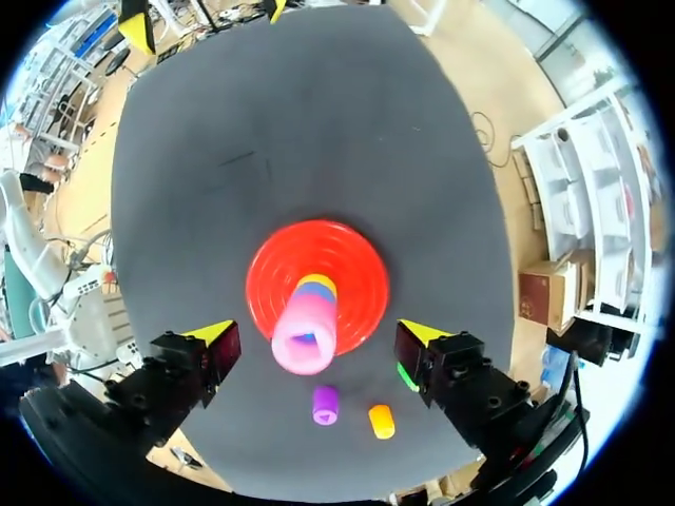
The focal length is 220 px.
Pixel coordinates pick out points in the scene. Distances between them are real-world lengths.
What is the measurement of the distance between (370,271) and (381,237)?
5.0cm

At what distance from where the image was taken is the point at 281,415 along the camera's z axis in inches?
10.94

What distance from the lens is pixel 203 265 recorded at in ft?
0.909

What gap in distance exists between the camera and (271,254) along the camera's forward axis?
25.4cm

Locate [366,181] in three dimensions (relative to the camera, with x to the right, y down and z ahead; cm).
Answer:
(5.3, -8.3, 27.7)

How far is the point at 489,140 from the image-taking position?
1058mm

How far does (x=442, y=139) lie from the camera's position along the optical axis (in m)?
0.276

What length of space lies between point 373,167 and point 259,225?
167 mm

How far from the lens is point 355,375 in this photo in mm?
279

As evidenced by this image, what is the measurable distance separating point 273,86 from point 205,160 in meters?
0.156

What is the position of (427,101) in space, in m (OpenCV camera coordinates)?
(0.164, -0.232, 0.275)

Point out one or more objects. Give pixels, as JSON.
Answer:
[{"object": "pink cylinder", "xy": [305, 335]}]

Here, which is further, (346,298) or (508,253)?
(508,253)

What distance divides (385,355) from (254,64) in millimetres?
512

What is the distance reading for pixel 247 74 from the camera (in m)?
0.276

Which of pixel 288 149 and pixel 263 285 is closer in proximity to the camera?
pixel 263 285

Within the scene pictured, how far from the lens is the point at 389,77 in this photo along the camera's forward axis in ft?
0.901

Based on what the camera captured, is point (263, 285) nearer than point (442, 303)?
Yes
